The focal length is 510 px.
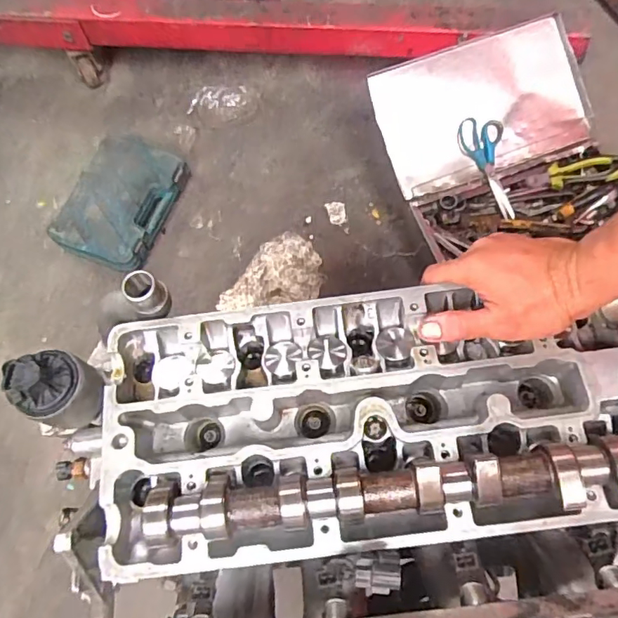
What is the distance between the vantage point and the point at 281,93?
119.7 centimetres

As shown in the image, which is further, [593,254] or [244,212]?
[244,212]

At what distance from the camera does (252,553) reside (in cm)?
35.5

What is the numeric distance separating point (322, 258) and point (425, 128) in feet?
1.030

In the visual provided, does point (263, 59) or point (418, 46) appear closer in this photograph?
point (418, 46)

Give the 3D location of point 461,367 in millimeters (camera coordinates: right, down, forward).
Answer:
(118, 45, 394)

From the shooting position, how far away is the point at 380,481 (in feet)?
1.169

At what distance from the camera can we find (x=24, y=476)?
0.938 meters

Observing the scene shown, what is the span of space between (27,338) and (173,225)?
1.219 feet

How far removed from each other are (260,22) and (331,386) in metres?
0.891

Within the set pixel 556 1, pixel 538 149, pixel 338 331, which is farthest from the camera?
pixel 556 1

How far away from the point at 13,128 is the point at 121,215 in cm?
41.1

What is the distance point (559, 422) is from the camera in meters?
0.374

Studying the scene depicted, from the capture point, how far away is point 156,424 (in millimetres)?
431

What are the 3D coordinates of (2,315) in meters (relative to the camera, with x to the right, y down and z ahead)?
(-0.621, 0.014, 1.035)

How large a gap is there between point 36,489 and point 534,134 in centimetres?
114.9

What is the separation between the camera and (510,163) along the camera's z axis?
98.0 cm

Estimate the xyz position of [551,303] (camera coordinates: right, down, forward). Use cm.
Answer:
(17.7, -0.4, 37.2)

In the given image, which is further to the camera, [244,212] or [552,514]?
[244,212]

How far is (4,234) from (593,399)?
1.127 metres

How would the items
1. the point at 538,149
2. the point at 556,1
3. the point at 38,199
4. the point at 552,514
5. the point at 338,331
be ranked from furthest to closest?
the point at 556,1, the point at 38,199, the point at 538,149, the point at 338,331, the point at 552,514

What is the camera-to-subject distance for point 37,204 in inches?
43.78

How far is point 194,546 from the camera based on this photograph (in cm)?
36.0
